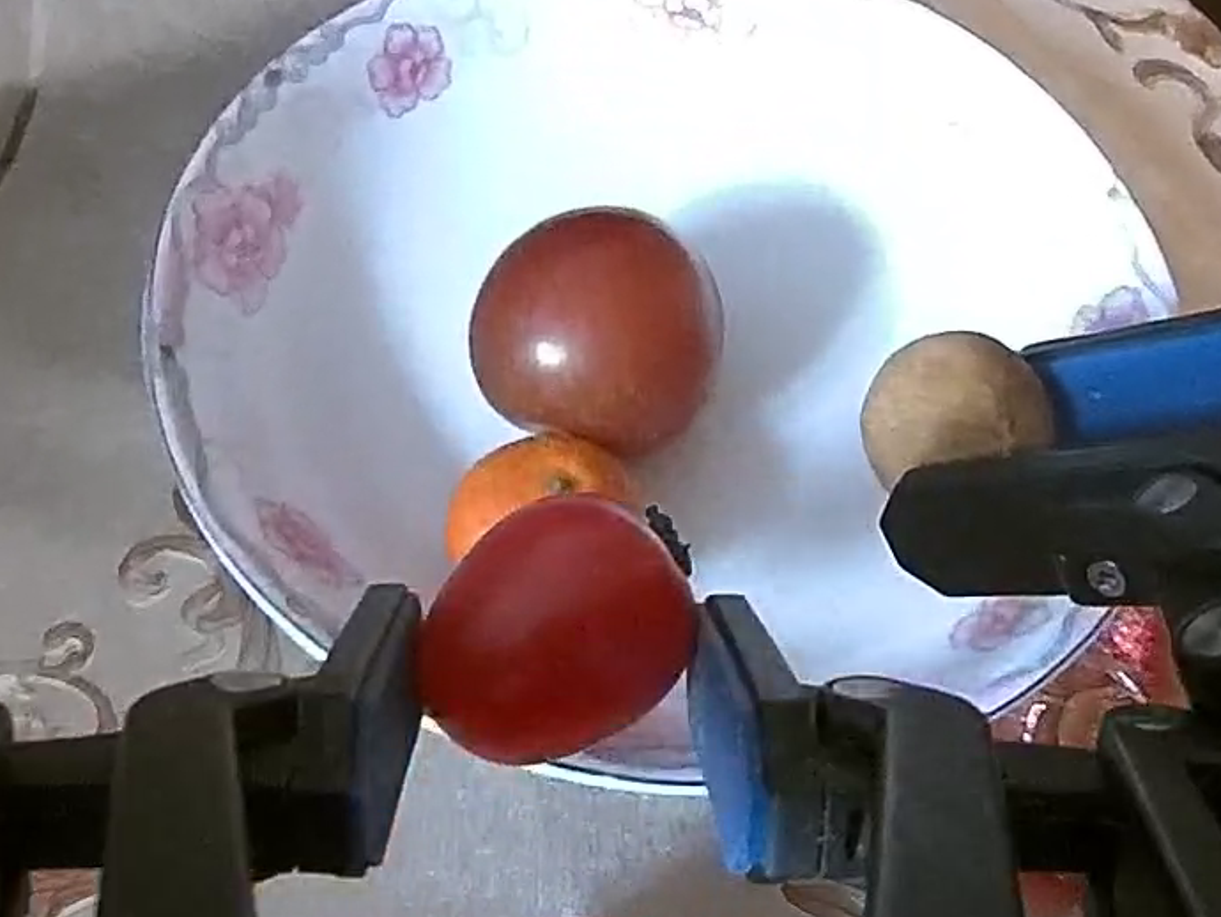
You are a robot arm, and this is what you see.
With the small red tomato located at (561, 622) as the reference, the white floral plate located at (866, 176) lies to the right in the picture.
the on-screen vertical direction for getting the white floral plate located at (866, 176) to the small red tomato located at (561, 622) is down
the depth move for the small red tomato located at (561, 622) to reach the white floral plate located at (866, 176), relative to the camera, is farther
